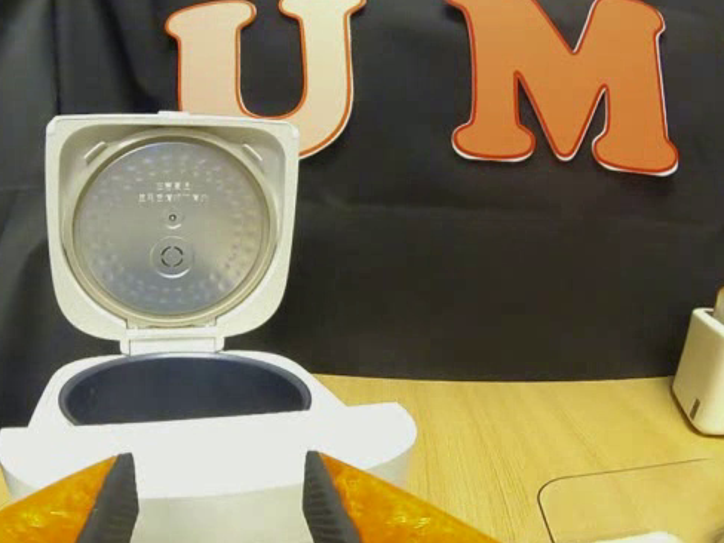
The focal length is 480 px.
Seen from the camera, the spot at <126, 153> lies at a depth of 373 millimetres.
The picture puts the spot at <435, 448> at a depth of 553 millimetres.
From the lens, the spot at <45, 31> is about 686 millimetres away.
